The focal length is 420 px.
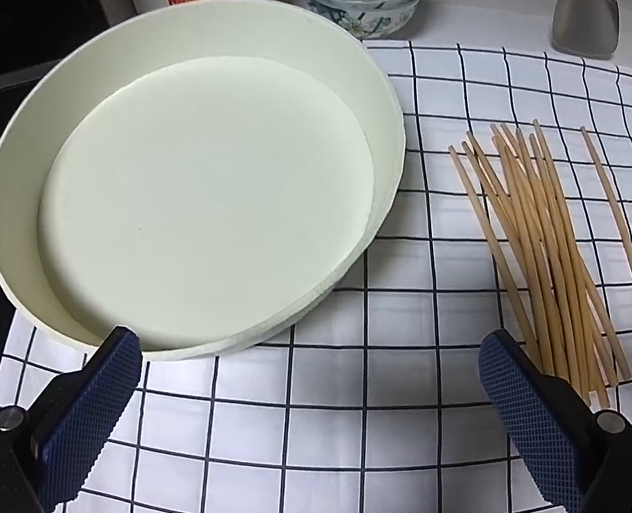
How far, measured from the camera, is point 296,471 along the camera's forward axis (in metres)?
0.232

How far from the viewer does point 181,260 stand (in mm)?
266

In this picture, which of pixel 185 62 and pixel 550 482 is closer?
pixel 550 482

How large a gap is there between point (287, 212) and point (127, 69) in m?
0.206

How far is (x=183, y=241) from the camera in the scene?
27.1 centimetres

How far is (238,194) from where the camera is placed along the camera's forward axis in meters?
0.286

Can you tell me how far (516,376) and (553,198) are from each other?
0.867 ft

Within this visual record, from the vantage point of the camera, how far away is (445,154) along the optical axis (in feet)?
1.067

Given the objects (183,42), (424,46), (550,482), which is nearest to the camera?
(550,482)

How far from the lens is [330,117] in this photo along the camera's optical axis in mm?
313

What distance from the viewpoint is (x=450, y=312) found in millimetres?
274

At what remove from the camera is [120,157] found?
0.993 ft

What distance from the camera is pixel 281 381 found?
257 mm

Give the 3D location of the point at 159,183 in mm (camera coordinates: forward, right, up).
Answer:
(291, -115, 52)

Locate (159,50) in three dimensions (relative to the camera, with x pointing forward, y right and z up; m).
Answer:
(0.325, -0.140, 0.180)

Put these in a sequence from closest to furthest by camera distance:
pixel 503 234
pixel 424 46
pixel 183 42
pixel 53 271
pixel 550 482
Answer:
pixel 550 482 < pixel 53 271 < pixel 503 234 < pixel 183 42 < pixel 424 46

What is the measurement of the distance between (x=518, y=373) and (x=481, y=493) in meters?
0.187

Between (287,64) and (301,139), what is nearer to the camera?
(301,139)

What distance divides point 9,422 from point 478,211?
30.9 centimetres

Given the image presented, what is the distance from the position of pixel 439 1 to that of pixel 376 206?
0.338 metres

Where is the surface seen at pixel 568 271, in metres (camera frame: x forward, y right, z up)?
(0.277, 0.189, -0.016)

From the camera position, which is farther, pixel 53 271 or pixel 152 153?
pixel 152 153

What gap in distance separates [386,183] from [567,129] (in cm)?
23.4
